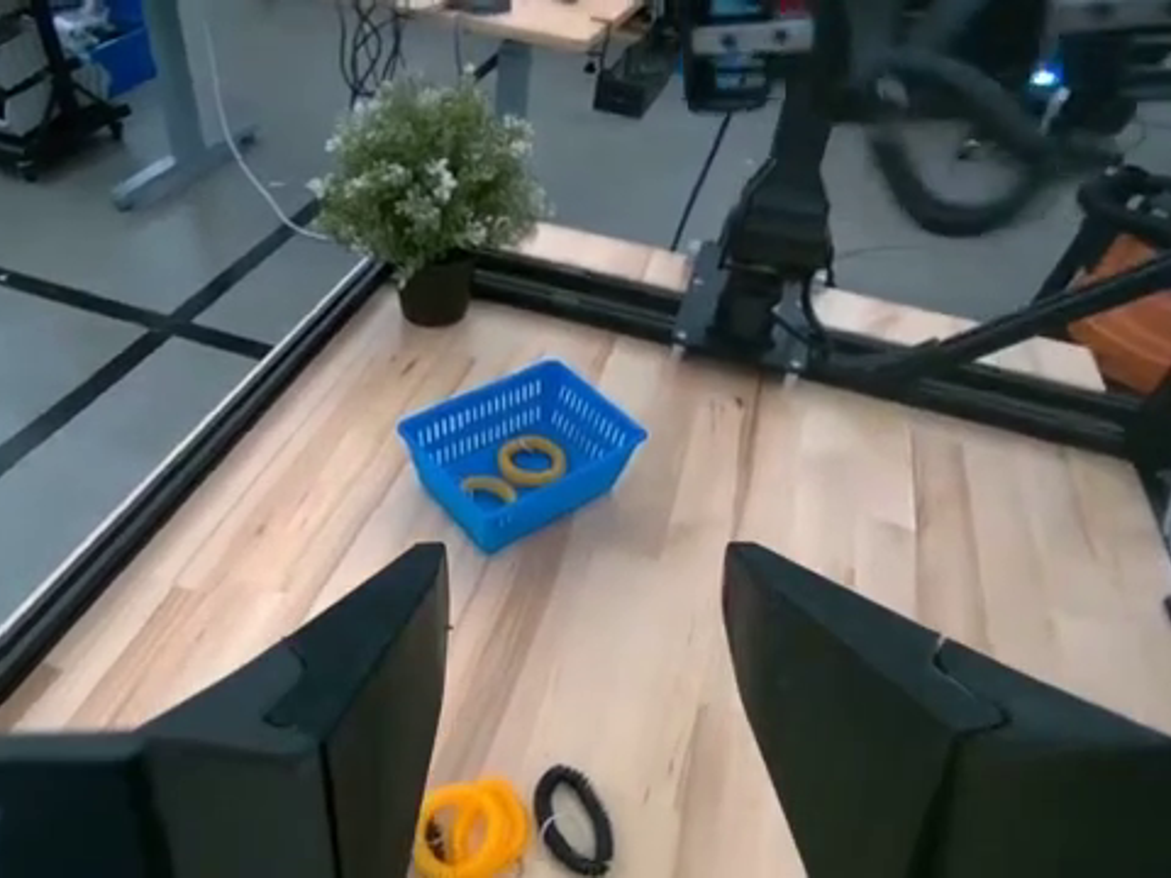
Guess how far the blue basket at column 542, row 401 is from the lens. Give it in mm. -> Somewhere near 654 mm.
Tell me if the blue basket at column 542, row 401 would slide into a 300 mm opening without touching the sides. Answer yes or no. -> Yes.
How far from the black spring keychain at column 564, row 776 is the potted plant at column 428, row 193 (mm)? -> I get 443 mm.
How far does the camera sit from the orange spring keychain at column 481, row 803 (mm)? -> Roughly 428 mm from the viewpoint.
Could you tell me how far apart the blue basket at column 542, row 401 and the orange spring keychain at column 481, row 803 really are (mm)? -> Approximately 326 mm.
